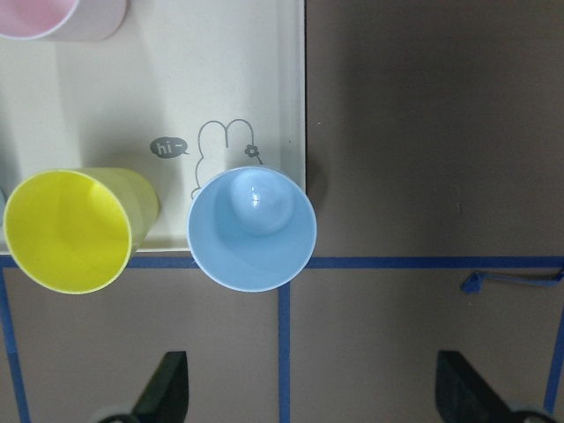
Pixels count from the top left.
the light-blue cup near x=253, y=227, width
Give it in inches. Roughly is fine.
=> Approximately 3 inches.
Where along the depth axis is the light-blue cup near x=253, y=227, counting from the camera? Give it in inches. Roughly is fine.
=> Approximately 13 inches.
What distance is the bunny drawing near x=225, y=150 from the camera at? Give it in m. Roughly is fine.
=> Approximately 0.31 metres.
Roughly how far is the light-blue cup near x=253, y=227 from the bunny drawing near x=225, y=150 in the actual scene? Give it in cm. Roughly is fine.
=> Approximately 6 centimetres.
